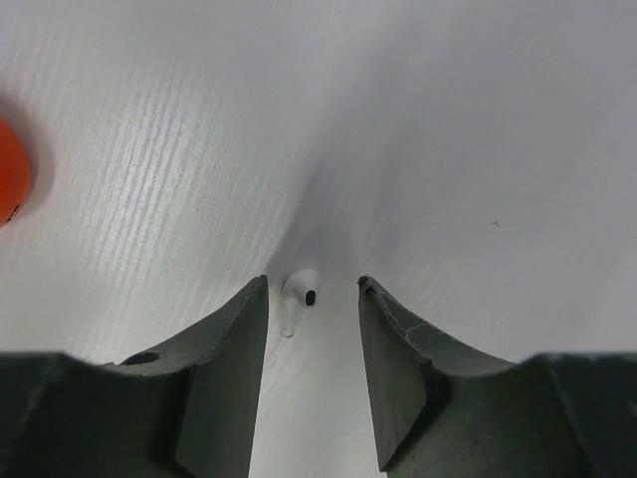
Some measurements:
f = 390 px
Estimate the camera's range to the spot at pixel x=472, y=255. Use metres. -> 0.157 m.
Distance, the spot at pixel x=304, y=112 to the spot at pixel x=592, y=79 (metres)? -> 0.104 m.
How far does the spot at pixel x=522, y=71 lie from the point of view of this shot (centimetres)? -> 13.6 cm.
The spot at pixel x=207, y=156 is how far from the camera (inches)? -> 5.5 in.
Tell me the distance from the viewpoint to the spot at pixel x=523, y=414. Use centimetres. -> 3.7 cm.
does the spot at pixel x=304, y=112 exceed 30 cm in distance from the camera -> No.
